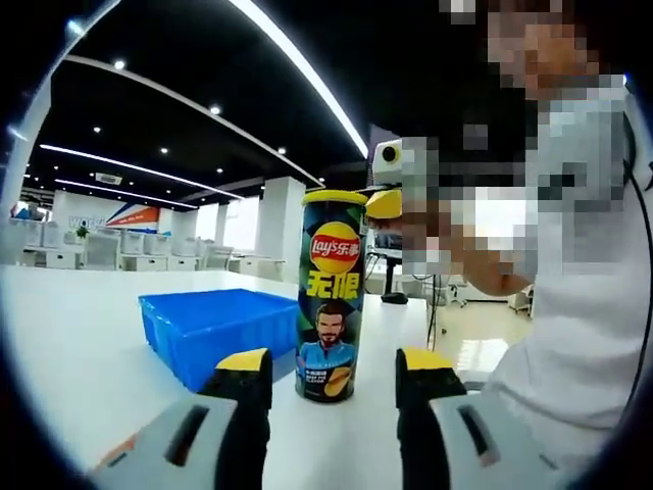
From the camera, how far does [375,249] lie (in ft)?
3.322

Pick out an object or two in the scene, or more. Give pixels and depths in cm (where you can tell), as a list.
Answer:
- chip container (330, 294): 18.1 cm
- blue box (216, 329): 17.7 cm
- table (71, 347)

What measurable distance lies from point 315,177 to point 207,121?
276.6 centimetres

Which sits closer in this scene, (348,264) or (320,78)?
(348,264)

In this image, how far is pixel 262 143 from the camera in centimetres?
315.8

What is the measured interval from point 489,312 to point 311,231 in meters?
4.507

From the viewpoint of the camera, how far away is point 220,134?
2.885m

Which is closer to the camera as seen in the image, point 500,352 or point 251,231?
point 500,352

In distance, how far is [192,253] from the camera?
2.279 metres

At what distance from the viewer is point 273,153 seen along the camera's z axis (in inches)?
138.75

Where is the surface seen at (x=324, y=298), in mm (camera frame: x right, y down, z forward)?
(-7, 42, 181)

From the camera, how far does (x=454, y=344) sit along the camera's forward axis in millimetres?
2110

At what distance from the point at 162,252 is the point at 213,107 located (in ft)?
6.281

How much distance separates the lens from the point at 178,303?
10.52 inches

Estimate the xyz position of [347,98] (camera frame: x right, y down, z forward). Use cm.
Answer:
(16.9, -182.8, 215.2)

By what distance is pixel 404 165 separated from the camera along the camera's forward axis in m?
0.255

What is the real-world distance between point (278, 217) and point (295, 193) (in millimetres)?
698

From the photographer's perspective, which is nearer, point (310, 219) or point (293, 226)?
point (310, 219)
